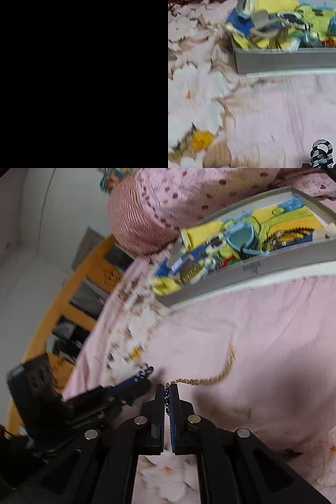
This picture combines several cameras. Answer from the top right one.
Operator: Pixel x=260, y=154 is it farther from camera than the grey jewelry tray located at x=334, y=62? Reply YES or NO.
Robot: NO
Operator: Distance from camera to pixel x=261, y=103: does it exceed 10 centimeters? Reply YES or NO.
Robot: YES
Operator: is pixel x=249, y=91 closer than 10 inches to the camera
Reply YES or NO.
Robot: YES
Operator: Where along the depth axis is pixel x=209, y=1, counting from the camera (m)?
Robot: 0.487 meters
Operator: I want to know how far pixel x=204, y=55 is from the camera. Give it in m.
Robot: 0.280 meters
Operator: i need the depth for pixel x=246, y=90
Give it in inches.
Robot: 8.4 inches
